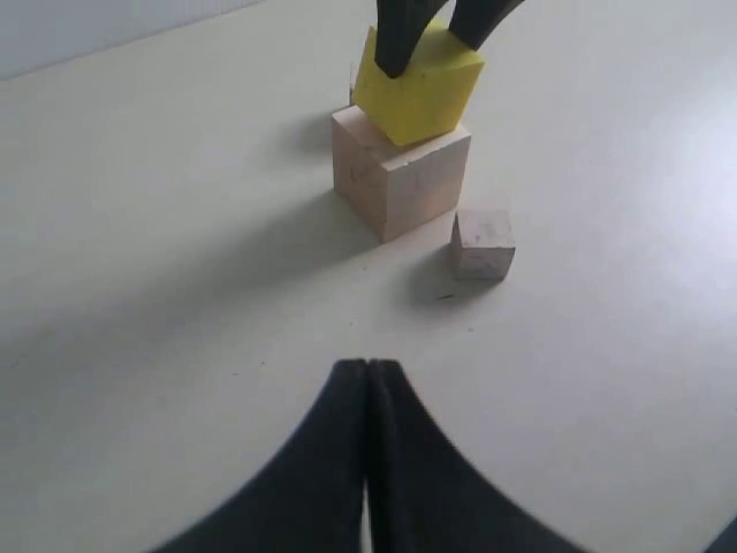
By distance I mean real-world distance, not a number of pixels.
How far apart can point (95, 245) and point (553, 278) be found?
368 mm

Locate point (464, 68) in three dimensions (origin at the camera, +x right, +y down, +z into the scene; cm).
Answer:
(6.6, -12.1, 37.9)

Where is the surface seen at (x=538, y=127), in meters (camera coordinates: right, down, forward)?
(0.173, -0.124, 0.571)

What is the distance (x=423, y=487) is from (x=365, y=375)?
0.119 feet

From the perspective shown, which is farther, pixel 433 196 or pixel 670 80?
pixel 670 80

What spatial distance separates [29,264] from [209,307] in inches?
5.95

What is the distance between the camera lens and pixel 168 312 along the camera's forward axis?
0.422 m

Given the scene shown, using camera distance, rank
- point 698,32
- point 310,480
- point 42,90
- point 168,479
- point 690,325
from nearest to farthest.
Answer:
point 310,480 → point 168,479 → point 690,325 → point 42,90 → point 698,32

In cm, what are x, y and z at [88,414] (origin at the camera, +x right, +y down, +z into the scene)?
(-18.0, 10.6, 37.1)

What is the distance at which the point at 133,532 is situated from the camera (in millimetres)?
326

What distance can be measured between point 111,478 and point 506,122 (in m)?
0.460

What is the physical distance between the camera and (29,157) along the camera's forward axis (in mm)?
529

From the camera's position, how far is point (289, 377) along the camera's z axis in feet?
1.279

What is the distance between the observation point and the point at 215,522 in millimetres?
63

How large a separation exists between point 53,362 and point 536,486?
328 millimetres

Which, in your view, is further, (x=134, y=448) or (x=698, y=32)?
(x=698, y=32)

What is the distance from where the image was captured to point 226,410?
0.374m

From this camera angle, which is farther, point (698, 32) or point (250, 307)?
point (698, 32)

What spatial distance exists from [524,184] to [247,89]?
12.02 inches

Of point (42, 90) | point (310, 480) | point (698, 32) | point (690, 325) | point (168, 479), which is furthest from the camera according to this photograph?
point (698, 32)

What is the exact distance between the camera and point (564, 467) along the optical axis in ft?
1.161

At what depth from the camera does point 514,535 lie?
6.1 centimetres

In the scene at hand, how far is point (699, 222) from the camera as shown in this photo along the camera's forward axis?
1.606 ft
